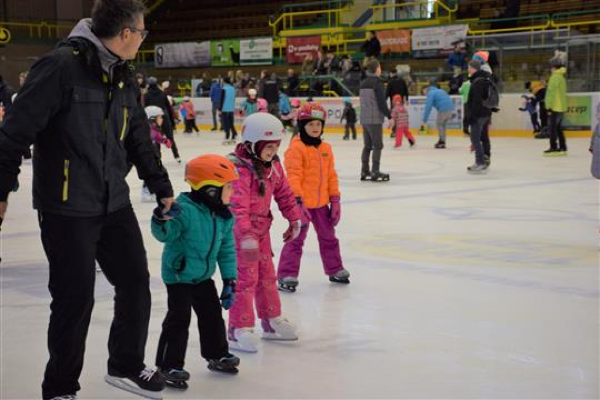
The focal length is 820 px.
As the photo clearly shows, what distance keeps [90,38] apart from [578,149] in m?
13.9

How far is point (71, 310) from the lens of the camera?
8.93 feet

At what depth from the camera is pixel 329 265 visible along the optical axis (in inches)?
199

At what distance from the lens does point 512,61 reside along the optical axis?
19.4m

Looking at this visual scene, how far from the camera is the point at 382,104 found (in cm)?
1030

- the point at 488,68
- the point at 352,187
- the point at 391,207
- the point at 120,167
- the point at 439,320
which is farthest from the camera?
the point at 488,68

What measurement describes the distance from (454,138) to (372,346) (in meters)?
16.3

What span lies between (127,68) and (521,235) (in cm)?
464

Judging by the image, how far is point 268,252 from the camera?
3832 mm

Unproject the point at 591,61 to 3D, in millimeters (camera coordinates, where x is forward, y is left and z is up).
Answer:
(17797, -6337, 3015)

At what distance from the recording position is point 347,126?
1994 centimetres

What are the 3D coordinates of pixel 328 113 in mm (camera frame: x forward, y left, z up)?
(23172, -810, 2453)

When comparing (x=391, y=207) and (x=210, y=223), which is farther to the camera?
(x=391, y=207)

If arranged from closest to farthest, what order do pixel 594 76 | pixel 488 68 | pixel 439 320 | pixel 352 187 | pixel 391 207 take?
pixel 439 320 < pixel 391 207 < pixel 352 187 < pixel 488 68 < pixel 594 76

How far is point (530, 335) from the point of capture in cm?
387

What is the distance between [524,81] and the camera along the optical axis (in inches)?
757

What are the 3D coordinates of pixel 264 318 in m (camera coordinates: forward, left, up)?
(3.88, 0.17, -0.56)

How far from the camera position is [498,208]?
8.28 meters

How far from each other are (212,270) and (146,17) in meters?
34.5

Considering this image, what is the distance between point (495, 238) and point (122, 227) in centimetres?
435

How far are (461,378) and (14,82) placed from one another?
87.7 feet

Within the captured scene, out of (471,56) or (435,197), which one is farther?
(471,56)

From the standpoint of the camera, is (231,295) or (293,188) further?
(293,188)
